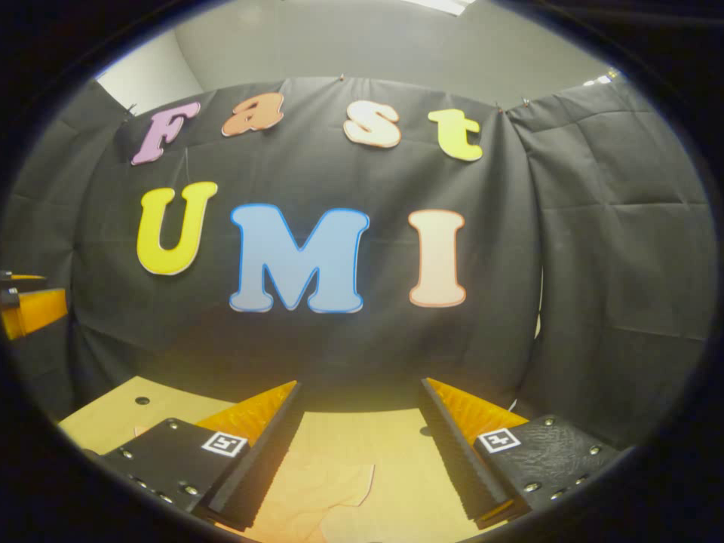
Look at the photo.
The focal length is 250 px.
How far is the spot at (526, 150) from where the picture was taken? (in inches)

23.8 inches

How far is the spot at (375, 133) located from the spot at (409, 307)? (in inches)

24.2 inches

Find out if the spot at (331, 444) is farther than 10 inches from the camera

Yes

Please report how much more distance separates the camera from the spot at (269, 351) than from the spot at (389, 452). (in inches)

8.1 inches

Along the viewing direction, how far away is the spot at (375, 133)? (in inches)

25.4 inches

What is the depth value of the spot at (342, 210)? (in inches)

25.3 inches

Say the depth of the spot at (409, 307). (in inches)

26.1 inches

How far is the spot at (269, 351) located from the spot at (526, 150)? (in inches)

44.4 inches

